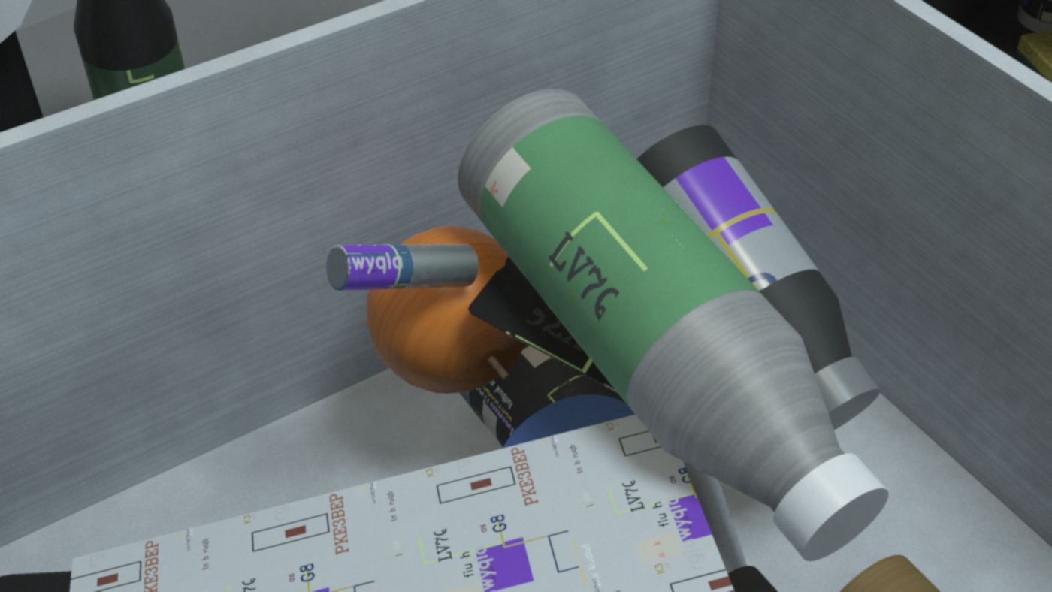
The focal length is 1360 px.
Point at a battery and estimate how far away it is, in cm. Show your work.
Location: (401, 266)
Edges: (326, 268), (478, 266)
Apparent span = √((478 − 326)² + (268 − 266)²) = 152 px
Real span ≈ 5.2 cm
Depth = focal length × real span / apparent span = 1360 × 5.2 / 152 = 46.5 cm
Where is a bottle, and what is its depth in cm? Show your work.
Location: (666, 316)
Edges: (485, 123), (860, 532)
Apparent span = √((860 − 485)² + (532 − 123)²) = 555 px
Real span ≈ 17.4 cm
Depth = focal length × real span / apparent span = 1360 × 17.4 / 555 = 42.6 cm
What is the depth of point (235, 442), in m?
0.540
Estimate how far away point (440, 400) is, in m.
0.555
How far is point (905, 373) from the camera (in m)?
0.534
